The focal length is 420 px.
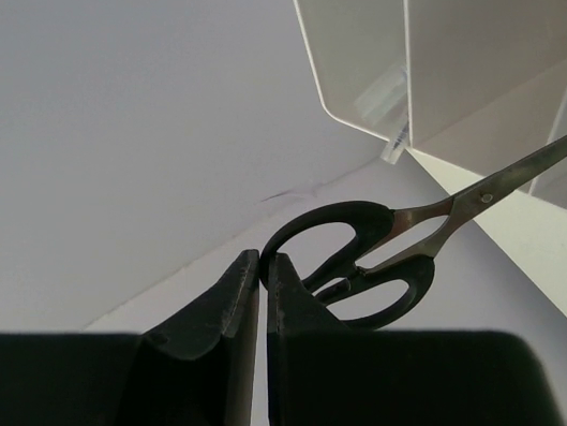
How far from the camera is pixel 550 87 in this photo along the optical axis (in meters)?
0.196

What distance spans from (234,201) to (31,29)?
0.273m

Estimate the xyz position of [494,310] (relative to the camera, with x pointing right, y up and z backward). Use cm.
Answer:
(21.7, -10.0, -42.8)

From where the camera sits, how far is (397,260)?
0.502 ft

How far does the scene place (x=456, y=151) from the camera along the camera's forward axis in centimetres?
19.4

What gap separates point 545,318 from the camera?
41.1 centimetres

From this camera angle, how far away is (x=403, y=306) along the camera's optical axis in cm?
15.7

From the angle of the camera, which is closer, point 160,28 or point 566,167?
point 566,167

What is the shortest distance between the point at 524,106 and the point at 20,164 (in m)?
0.362

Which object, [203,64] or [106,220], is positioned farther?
[106,220]

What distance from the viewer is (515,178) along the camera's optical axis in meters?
0.140

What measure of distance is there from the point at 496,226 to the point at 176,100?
32.8 cm

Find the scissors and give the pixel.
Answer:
(373, 253)

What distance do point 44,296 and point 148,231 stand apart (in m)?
0.135

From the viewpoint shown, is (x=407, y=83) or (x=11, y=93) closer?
(x=407, y=83)

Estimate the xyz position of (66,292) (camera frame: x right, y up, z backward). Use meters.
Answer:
(-0.247, -0.090, -0.474)

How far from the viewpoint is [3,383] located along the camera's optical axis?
32 millimetres

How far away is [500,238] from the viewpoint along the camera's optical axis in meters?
0.419
